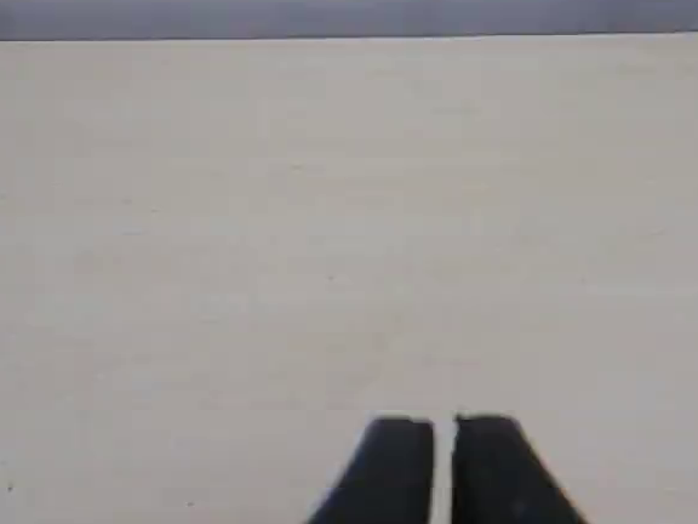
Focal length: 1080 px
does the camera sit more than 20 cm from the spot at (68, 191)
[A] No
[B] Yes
[B]
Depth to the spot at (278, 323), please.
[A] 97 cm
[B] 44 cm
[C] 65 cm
[B]
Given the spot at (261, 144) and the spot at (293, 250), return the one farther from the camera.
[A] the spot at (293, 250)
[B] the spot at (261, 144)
[B]
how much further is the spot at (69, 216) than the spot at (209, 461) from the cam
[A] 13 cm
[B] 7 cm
[A]
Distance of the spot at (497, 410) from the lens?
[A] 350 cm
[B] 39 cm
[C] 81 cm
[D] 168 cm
[B]
